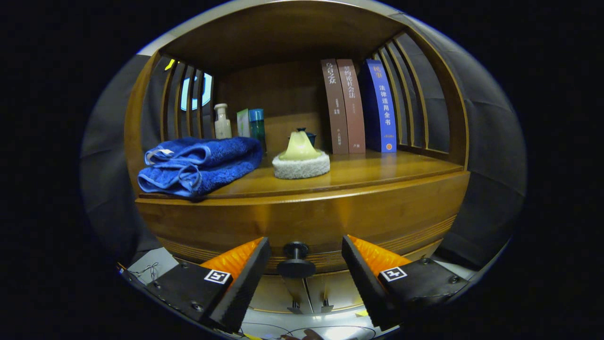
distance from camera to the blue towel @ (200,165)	150 mm.
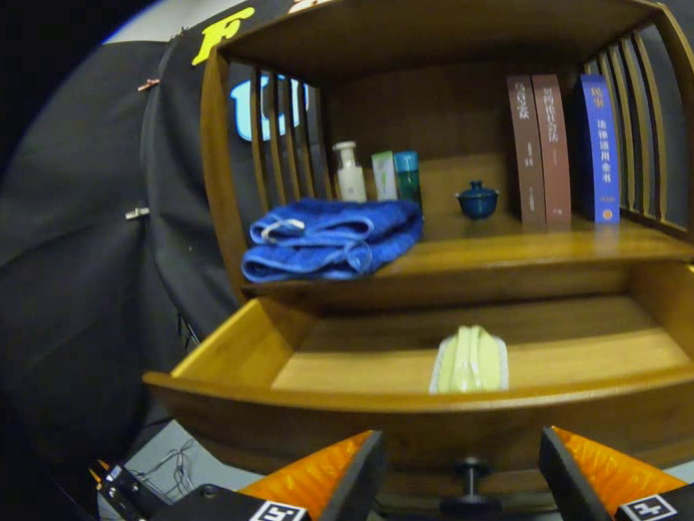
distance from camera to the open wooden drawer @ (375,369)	354 mm.
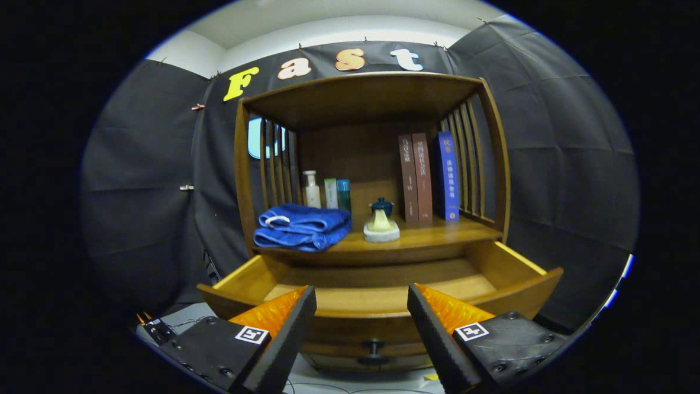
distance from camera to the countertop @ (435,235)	363 mm.
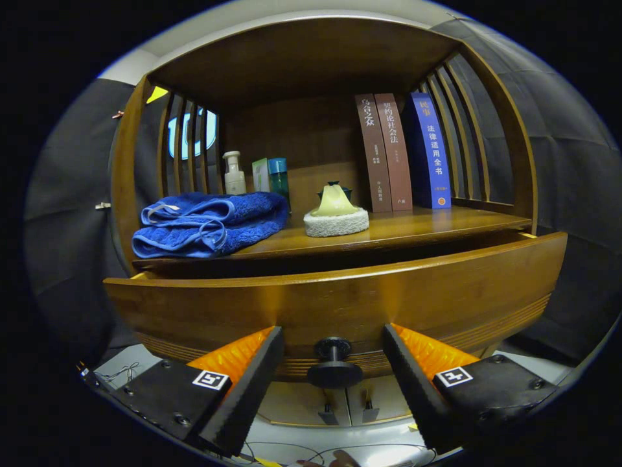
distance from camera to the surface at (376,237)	187 mm.
